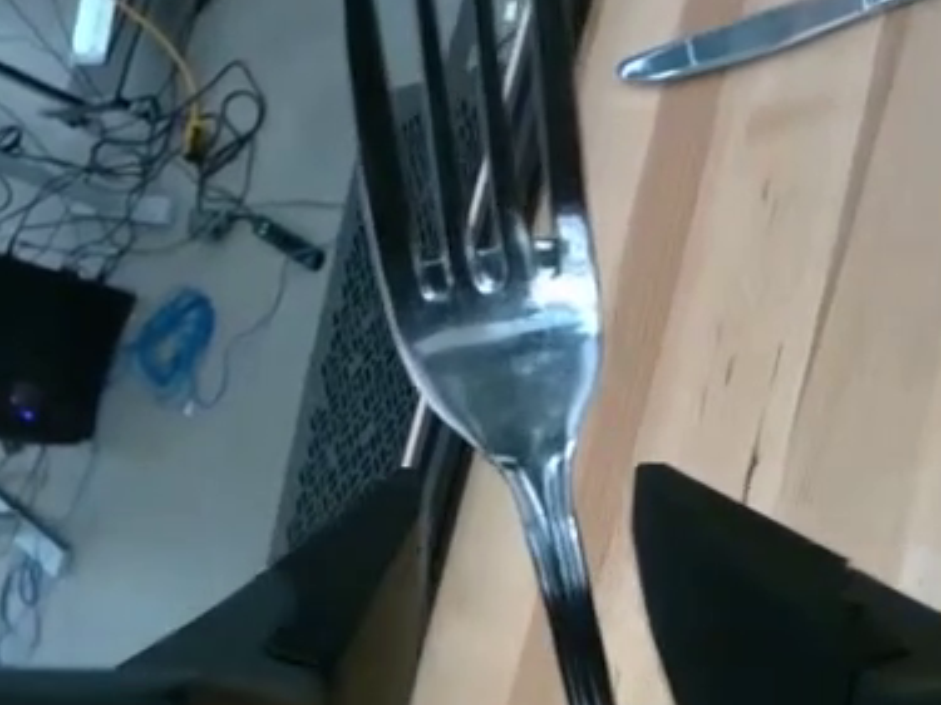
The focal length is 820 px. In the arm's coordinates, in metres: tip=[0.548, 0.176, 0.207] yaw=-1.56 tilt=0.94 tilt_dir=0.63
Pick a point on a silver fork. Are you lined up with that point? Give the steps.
Silver fork: at (505, 357)
Spot straight below the gripper: (537, 505)
Gap right in the image ≈ 0.003 m
Gap up in the image ≈ 0.018 m
Image right, in the arm's axes = (cos(yaw), sin(yaw)) = (cos(-1.56), sin(-1.56)) = (0.011, -1.000)
Image up, in the arm's axes = (-sin(yaw), cos(yaw)) = (1.000, 0.011)
Move = gap right × image right + gap up × image up = 0.003 × (0.011, -1.000) + 0.018 × (1.000, 0.011) = (0.018, -0.003) m
Goal = tip + move = (0.548, 0.176) + (0.018, -0.003) = (0.566, 0.173) m
Distance to move = √(0.018² + (-0.003)²) = 0.018 m
Lined up (within 0.02 m)? 0.018 < 0.02, so yes
